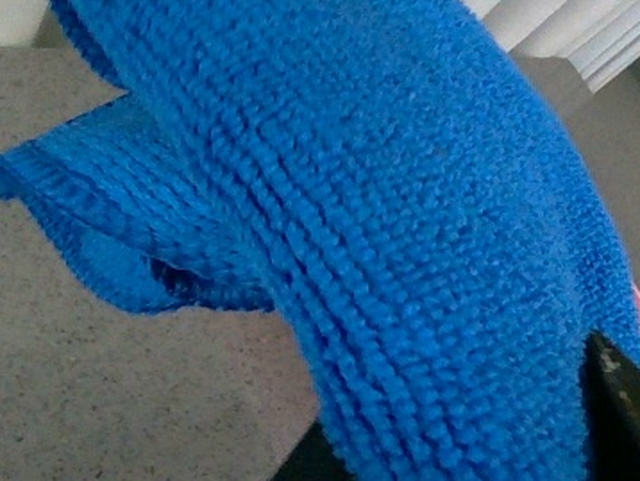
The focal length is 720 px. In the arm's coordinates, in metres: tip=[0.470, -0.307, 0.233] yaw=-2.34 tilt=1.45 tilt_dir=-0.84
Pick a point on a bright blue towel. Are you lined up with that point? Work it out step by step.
Bright blue towel: pixel (324, 151)
Where the gripper would land if lowered vertically: (480, 357)
Offset right in the image ≈ -0.036 m
Offset up in the image ≈ 0.000 m
Image right, in the arm's axes = (cos(yaw), sin(yaw)) = (cos(-2.34), sin(-2.34)) = (-0.696, -0.718)
Image up, in the arm's axes = (-sin(yaw), cos(yaw)) = (0.718, -0.696)
Move = offset right · image right + offset up · image up = -0.036 · (-0.696, -0.718) + 0.000 · (0.718, -0.696) = (0.025, 0.026) m
New position = tip + move = (0.470, -0.307) + (0.025, 0.026) = (0.495, -0.281) m
Distance to move = √(0.025² + 0.026²) = 0.036 m
Lined up (within 0.02 m)? 0.036 ≥ 0.02, so no
